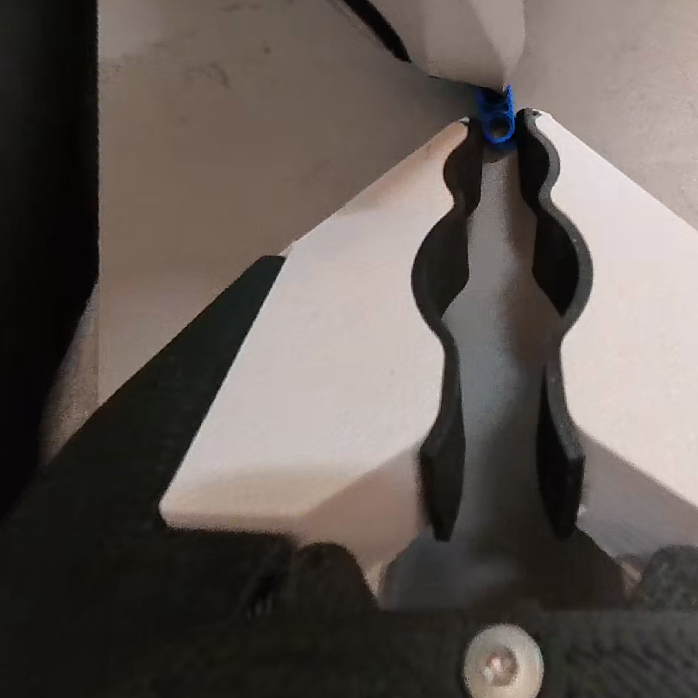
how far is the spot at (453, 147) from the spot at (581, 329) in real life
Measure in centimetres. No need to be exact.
about 5 cm
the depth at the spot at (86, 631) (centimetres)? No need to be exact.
about 7 cm
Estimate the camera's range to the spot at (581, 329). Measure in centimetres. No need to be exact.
about 8 cm
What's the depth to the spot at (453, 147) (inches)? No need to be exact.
about 4 in
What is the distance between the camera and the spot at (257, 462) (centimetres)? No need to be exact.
about 8 cm
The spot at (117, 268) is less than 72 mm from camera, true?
no
